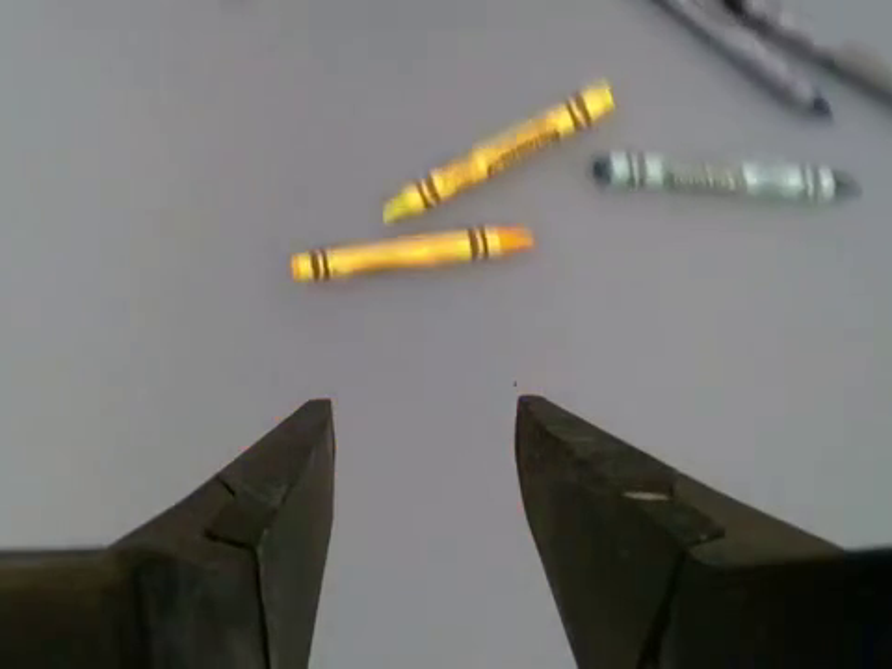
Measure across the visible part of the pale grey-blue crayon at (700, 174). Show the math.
Physical span ≈ 9.5 cm
Endpoints: (593, 166), (860, 187)
Span in the image = √((860 − 593)² + (187 − 166)²) = 268 px
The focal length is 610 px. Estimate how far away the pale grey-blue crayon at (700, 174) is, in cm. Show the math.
Distance from the camera = focal length × physical span ÷ span in the image = 610 × 9.5 ÷ 268 = 21.6 cm
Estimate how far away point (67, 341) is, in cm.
25.3
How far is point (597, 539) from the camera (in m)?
0.076
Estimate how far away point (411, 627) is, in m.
0.256
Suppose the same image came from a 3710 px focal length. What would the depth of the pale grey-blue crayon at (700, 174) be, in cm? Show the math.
Distance from the camera = focal length × physical span ÷ span in the image = 3710 × 9.5 ÷ 268 = 131.5 cm
